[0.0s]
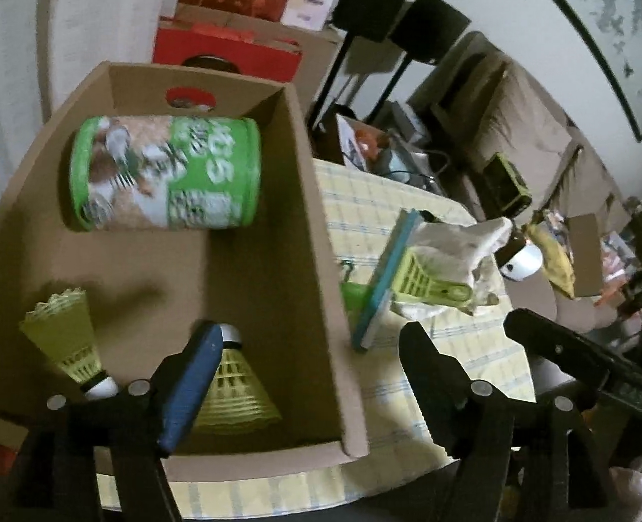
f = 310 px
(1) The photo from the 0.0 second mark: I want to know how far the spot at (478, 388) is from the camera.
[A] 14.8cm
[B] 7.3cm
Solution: [B] 7.3cm
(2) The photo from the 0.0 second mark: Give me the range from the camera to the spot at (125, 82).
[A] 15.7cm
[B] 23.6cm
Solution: [B] 23.6cm
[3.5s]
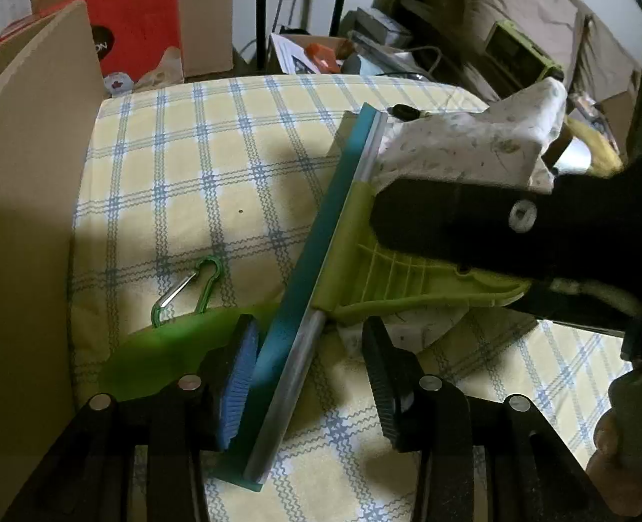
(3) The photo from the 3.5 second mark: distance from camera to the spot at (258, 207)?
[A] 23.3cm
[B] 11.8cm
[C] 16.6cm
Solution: [C] 16.6cm
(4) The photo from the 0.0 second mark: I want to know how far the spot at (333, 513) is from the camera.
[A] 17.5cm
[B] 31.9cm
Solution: [A] 17.5cm
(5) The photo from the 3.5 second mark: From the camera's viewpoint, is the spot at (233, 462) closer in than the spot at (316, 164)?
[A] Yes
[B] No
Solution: [A] Yes
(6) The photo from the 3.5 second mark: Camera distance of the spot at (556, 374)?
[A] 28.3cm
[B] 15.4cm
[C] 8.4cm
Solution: [B] 15.4cm
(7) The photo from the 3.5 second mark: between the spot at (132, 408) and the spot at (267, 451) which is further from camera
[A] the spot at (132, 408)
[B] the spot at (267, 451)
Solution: [B] the spot at (267, 451)
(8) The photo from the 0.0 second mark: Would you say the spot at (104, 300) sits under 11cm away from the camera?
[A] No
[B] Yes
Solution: [A] No
